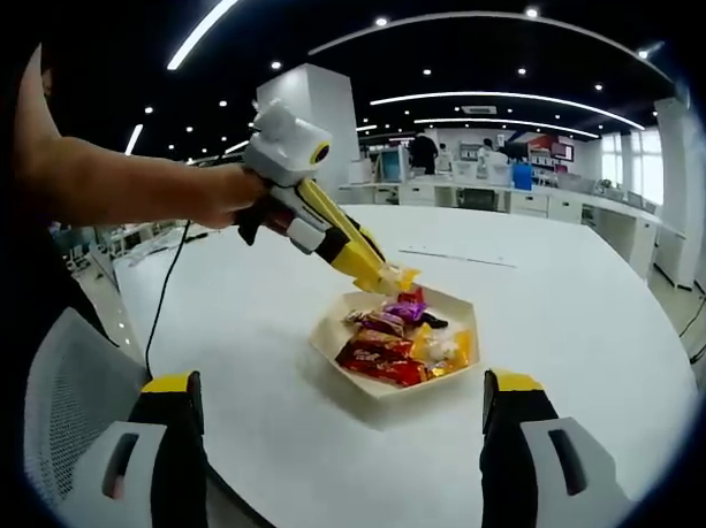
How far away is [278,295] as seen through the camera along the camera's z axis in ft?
1.50

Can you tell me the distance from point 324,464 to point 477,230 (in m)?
0.77

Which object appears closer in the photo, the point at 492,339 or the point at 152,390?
the point at 152,390

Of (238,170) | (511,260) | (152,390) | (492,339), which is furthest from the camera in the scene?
(511,260)

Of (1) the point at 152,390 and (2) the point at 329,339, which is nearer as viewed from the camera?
(1) the point at 152,390

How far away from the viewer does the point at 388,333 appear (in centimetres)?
29.6

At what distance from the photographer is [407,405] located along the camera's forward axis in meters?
0.21

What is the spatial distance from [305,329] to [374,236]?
0.47 m

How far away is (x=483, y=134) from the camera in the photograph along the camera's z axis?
16.506 ft

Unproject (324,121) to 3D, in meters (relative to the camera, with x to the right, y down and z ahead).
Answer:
(-0.350, -1.821, 2.700)

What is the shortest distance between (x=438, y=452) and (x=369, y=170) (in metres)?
2.92

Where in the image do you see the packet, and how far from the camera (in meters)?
(404, 280), 0.236 meters

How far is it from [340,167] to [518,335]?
3.12 m

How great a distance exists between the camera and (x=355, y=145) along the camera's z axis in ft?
10.67

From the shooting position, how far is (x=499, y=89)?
3196 mm

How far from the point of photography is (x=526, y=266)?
45.3 cm

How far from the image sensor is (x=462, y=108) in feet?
14.87

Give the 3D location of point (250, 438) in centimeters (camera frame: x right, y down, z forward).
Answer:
(-9.9, 17.2, 17.7)
